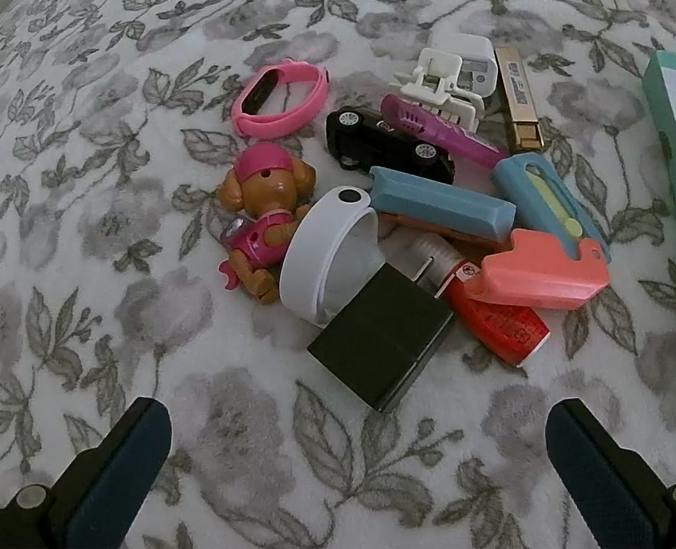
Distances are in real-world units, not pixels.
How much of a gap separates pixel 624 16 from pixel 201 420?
0.405 metres

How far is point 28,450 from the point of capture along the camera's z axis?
0.701 ft

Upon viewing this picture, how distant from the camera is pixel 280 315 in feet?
0.715

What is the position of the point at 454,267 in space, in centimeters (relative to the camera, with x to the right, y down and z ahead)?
(5.2, -0.3, 19.2)

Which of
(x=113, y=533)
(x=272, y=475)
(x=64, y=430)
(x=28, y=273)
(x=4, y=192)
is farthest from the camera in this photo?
(x=4, y=192)

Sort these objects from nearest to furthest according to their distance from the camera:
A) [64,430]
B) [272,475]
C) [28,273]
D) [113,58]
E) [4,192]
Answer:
[272,475] < [64,430] < [28,273] < [4,192] < [113,58]

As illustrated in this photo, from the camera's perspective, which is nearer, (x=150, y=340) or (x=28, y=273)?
(x=150, y=340)

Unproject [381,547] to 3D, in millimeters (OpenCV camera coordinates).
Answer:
(18, 120, 169)

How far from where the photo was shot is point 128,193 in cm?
26.7

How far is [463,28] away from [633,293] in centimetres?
21.0

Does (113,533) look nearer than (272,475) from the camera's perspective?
Yes

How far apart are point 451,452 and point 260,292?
11.5 centimetres

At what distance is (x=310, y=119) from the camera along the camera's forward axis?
260 millimetres

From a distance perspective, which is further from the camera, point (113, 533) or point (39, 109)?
point (39, 109)

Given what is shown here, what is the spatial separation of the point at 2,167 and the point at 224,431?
330 mm

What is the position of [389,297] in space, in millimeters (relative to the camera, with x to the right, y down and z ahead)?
(21, 9, 181)

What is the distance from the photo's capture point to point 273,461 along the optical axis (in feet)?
0.630

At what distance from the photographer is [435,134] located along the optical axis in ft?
0.683

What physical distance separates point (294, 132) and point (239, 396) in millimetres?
156

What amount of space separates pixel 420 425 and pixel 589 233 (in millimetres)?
119

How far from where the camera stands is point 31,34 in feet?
1.372

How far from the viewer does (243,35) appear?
307 millimetres

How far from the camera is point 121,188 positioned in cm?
27.0
